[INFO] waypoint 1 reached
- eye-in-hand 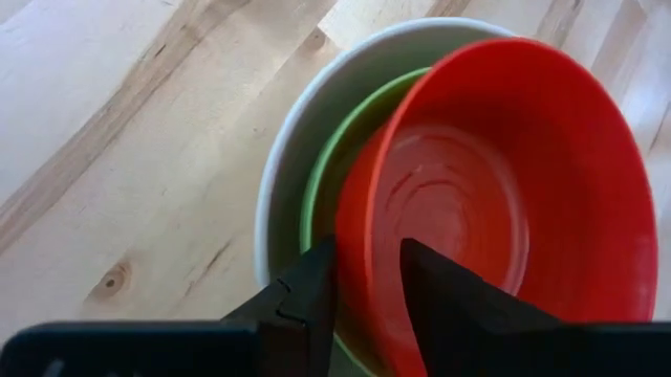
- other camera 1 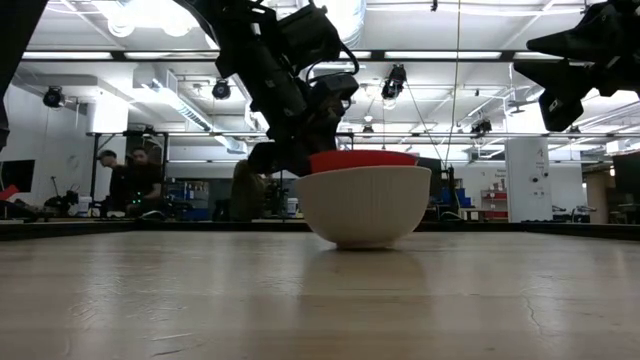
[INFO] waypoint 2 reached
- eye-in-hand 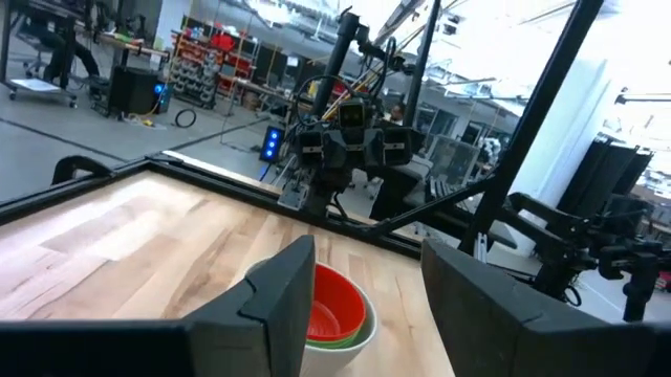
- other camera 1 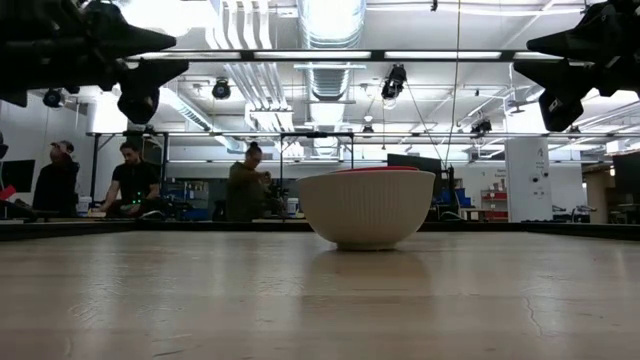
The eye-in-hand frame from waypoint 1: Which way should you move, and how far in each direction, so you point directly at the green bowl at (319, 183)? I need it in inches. 0.7 in left, 0.7 in up
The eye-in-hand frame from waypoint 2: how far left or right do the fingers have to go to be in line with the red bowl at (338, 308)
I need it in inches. 0.4 in left
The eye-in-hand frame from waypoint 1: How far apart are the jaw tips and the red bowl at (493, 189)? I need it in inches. Around 3.0 in
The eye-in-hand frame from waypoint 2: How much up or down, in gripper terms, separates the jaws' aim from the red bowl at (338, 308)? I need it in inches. 7.8 in down
